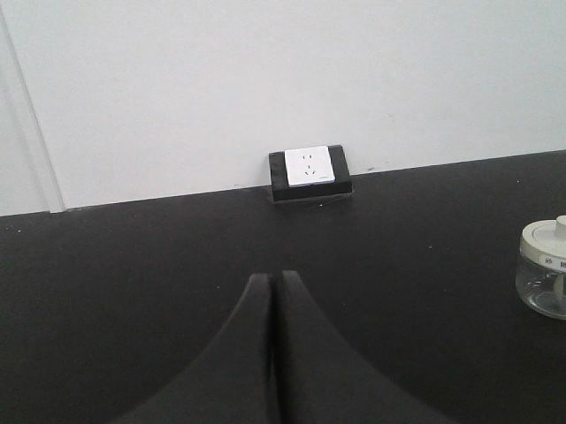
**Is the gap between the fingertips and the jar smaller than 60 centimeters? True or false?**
true

